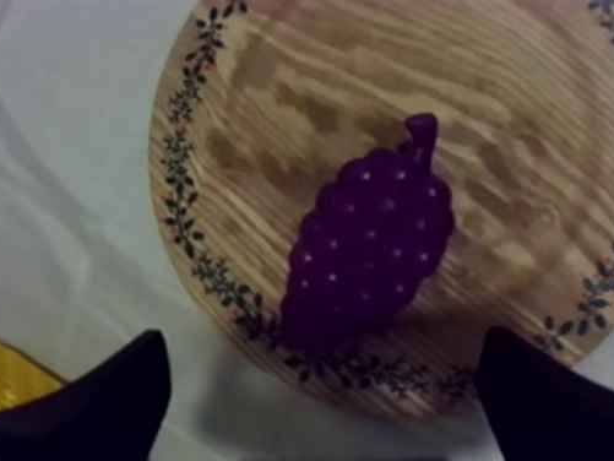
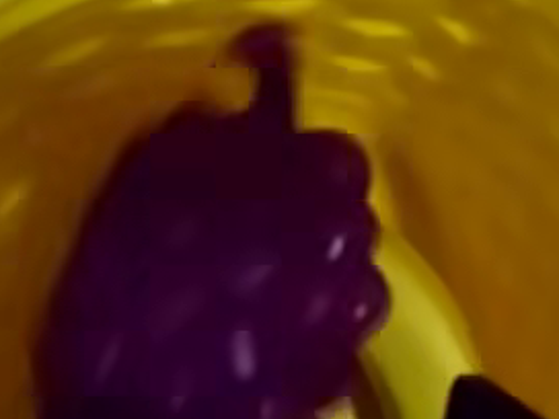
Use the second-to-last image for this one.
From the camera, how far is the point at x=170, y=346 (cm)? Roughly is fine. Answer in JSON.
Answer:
{"estimate_cm": 31}
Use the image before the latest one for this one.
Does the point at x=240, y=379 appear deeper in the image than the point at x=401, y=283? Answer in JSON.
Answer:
{"estimate": true}
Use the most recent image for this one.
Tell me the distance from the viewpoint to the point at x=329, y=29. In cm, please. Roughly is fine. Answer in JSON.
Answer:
{"estimate_cm": 20}
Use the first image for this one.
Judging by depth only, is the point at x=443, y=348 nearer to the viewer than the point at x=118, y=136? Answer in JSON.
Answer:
{"estimate": true}
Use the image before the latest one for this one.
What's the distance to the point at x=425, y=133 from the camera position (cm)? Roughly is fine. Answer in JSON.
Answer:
{"estimate_cm": 26}
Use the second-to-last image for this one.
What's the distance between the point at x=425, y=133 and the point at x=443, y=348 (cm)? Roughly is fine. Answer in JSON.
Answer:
{"estimate_cm": 12}
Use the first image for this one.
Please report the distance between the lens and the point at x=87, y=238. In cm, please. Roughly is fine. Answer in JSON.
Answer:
{"estimate_cm": 33}
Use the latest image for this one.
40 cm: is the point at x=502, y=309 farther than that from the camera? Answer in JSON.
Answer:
{"estimate": false}
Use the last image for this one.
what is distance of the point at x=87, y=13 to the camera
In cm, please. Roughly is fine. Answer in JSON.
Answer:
{"estimate_cm": 17}
